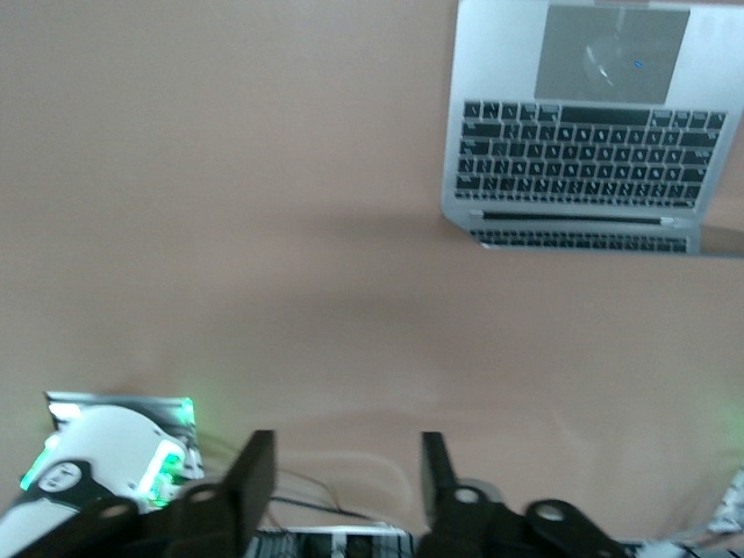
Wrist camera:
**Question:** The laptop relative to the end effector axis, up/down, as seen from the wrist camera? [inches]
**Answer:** 8.0 inches up

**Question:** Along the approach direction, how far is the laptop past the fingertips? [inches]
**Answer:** 12.4 inches

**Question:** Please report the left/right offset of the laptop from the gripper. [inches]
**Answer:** 9.2 inches right

